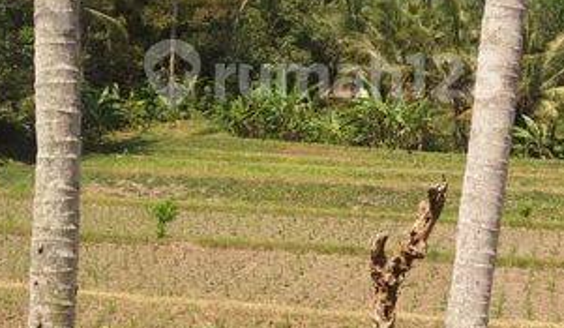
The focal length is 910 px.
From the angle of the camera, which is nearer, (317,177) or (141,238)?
(141,238)

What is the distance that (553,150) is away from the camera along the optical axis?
1020 inches

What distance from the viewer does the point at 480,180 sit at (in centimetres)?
377

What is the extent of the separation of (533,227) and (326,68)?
55.8ft

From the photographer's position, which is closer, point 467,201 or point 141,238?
point 467,201

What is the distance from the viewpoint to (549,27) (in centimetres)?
2950

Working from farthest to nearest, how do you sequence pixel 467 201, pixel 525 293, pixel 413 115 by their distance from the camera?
pixel 413 115 → pixel 525 293 → pixel 467 201

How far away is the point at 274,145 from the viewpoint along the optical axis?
1012 inches

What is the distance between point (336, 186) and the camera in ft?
62.5

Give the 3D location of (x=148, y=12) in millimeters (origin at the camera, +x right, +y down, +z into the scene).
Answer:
(-4086, -4672, 27995)

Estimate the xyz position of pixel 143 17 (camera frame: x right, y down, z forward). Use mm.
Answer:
(-4285, -4527, 28191)

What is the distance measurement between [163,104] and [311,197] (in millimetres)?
12432

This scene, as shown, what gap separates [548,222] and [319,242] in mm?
4565

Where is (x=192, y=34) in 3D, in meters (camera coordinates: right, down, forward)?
(-2.91, -4.19, 29.48)

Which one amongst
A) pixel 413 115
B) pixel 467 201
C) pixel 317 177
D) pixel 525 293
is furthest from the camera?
pixel 413 115

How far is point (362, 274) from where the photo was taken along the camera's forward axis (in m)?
12.7

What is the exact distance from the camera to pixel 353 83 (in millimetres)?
30835

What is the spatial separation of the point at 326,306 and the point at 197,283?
1.86m

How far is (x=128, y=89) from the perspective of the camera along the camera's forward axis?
30.2 m

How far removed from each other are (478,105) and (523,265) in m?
10.2

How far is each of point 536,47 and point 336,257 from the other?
1702 cm

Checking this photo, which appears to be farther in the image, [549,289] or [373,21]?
[373,21]

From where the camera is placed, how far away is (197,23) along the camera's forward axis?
2804 centimetres
